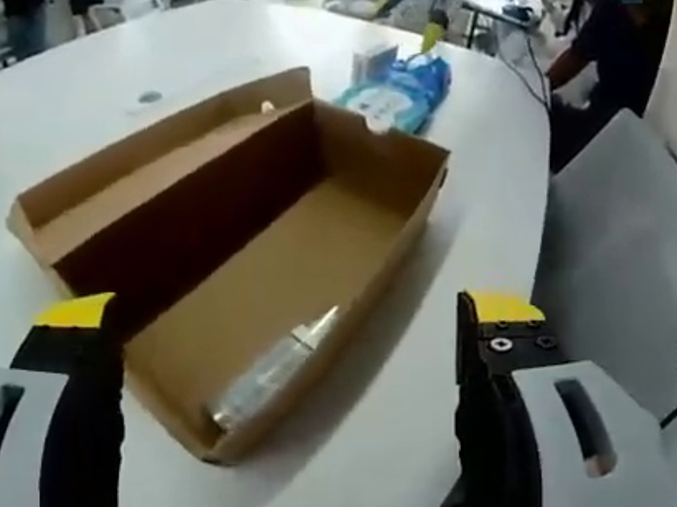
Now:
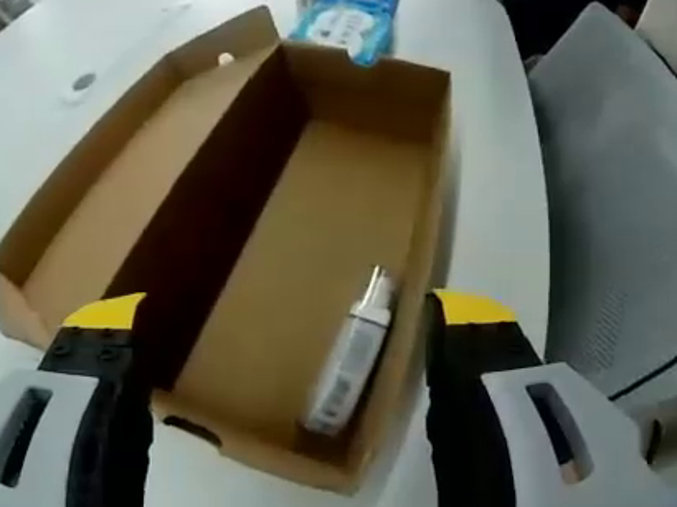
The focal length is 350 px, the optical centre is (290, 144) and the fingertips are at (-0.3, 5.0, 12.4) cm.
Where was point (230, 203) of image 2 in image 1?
[226, 220]
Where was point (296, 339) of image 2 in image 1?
[239, 343]
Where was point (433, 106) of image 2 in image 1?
[428, 180]
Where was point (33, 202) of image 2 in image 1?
[69, 170]
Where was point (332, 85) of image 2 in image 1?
[348, 146]
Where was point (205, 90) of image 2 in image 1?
[241, 126]
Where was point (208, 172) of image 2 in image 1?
[211, 187]
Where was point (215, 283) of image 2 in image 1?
[190, 281]
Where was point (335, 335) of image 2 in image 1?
[271, 347]
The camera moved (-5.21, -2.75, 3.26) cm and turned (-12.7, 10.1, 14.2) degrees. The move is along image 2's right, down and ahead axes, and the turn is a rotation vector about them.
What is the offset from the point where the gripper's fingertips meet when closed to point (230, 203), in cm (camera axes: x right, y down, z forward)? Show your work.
In image 1: (226, 220)
Lens distortion: small
Without the rotation = (226, 220) rotated by (12.7, -10.1, -14.2) degrees = (174, 165)
Parallax in x = 174 - 230 = -56 px
Pixels from centre = 174 - 290 = -116 px
Depth = (focal length · move right - pixels from centre · move ahead) / parallax = (350 · (-5.21) - (-116) · 3.26) / (-56) = (-1823.5 - (-378.16)) / (-56) = -1445.34 / (-56) = 25.8 cm
Right of the camera = (x - centre x) · depth / focal length = (230 - 290) · 25.8 / 350 = -4.4 cm
Down from the camera = (y - centre y) · depth / focal length = (203 - 144) · 25.8 / 350 = 4.3 cm
Offset = (right, down, depth) - fingertips = (-4.4, 4.3, 25.8) - (-0.3, 5.0, 12.4) = (-4.1, -0.7, 13.4) cm
Between the fingers? no
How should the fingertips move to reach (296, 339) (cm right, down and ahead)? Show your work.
In image 1: (239, 343)
Lens distortion: large, but it mostly cancels out here
Without the rotation = (239, 343) rotated by (12.7, -10.1, -14.2) degrees = (221, 268)
Parallax in x = 221 - 296 = -75 px
Pixels from centre = 221 - 290 = -69 px
Depth = (focal length · move right - pixels from centre · move ahead) / parallax = (350 · (-5.21) - (-69) · 3.26) / (-75) = (-1823.5 - (-224.94)) / (-75) = -1598.56 / (-75) = 21.3 cm
Right of the camera ≈ 0.4 cm
Down from the camera ≈ 13.3 cm
Offset = (right, down, depth) - fingertips = (0.4, 13.3, 21.3) - (-0.3, 5.0, 12.4) = (0.7, 8.3, 8.9) cm
Between the fingers? no
